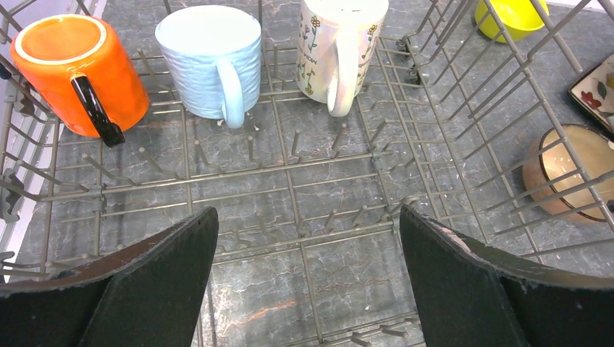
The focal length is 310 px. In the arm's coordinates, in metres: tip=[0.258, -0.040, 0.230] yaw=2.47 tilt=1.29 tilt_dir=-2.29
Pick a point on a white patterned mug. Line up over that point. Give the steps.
White patterned mug: at (339, 28)
Where the gripper would land: (283, 267)
Error right in the picture ~ 0.040 m
Error up in the picture ~ 0.200 m
Picture right, in the arm's axes = (cos(yaw), sin(yaw)) = (cos(2.47), sin(2.47)) = (-0.783, 0.622)
Picture up, in the arm's axes = (-sin(yaw), cos(yaw)) = (-0.622, -0.783)
Move = error right * picture right + error up * picture up = 0.040 * (-0.783, 0.622) + 0.200 * (-0.622, -0.783) = (-0.156, -0.132) m
New position = tip + move = (0.258, -0.040) + (-0.156, -0.132) = (0.102, -0.172) m
Length of the move = sqrt((-0.156)**2 + (-0.132)**2) = 0.204 m
Lined up before moving (within 0.02 m)? 0.204 >= 0.02, so no
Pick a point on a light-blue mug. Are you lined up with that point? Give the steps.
Light-blue mug: at (210, 34)
Where the gripper would land: (283, 267)
Error right in the picture ~ -0.082 m
Error up in the picture ~ 0.200 m
Picture right, in the arm's axes = (cos(yaw), sin(yaw)) = (cos(2.47), sin(2.47)) = (-0.783, 0.622)
Picture up, in the arm's axes = (-sin(yaw), cos(yaw)) = (-0.622, -0.783)
Move = error right * picture right + error up * picture up = -0.082 * (-0.783, 0.622) + 0.200 * (-0.622, -0.783) = (-0.060, -0.208) m
New position = tip + move = (0.258, -0.040) + (-0.060, -0.208) = (0.198, -0.248) m
Length of the move = sqrt((-0.060)**2 + (-0.208)**2) = 0.216 m
Lined up (within 0.02 m)? 0.216 >= 0.02, so no
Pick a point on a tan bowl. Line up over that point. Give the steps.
Tan bowl: at (557, 164)
Where the gripper would land: (283, 267)
Error right in the picture ~ 0.377 m
Error up in the picture ~ 0.138 m
Picture right, in the arm's axes = (cos(yaw), sin(yaw)) = (cos(2.47), sin(2.47)) = (-0.783, 0.622)
Picture up, in the arm's axes = (-sin(yaw), cos(yaw)) = (-0.622, -0.783)
Move = error right * picture right + error up * picture up = 0.377 * (-0.783, 0.622) + 0.138 * (-0.622, -0.783) = (-0.381, 0.126) m
New position = tip + move = (0.258, -0.040) + (-0.381, 0.126) = (-0.123, 0.086) m
Length of the move = sqrt((-0.381)**2 + 0.126**2) = 0.401 m
Lined up before moving (within 0.02 m)? 0.401 >= 0.02, so no
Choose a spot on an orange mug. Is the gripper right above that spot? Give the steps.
Orange mug: at (71, 59)
Where the gripper would land: (283, 267)
Error right in the picture ~ -0.188 m
Error up in the picture ~ 0.150 m
Picture right, in the arm's axes = (cos(yaw), sin(yaw)) = (cos(2.47), sin(2.47)) = (-0.783, 0.622)
Picture up, in the arm's axes = (-sin(yaw), cos(yaw)) = (-0.622, -0.783)
Move = error right * picture right + error up * picture up = -0.188 * (-0.783, 0.622) + 0.150 * (-0.622, -0.783) = (0.054, -0.234) m
New position = tip + move = (0.258, -0.040) + (0.054, -0.234) = (0.312, -0.274) m
Length of the move = sqrt(0.054**2 + (-0.234)**2) = 0.240 m
Lined up (within 0.02 m)? 0.240 >= 0.02, so no
